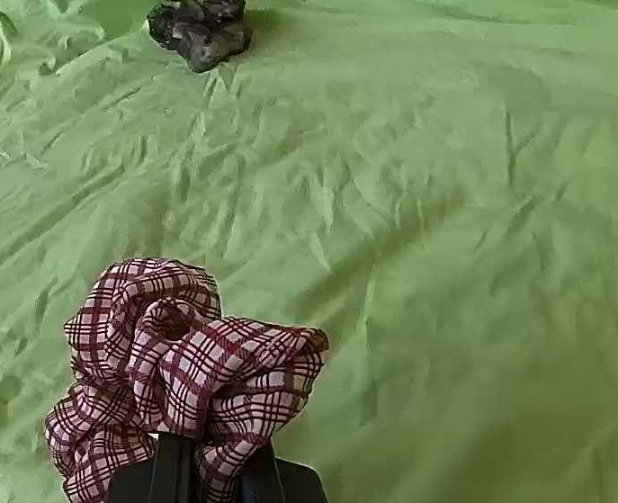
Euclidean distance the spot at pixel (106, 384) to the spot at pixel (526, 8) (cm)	46
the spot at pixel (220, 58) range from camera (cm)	48
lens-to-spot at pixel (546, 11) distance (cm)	42
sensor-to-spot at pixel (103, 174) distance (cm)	38
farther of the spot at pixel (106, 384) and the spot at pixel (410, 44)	spot at pixel (410, 44)
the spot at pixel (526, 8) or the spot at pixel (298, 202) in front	spot at pixel (298, 202)
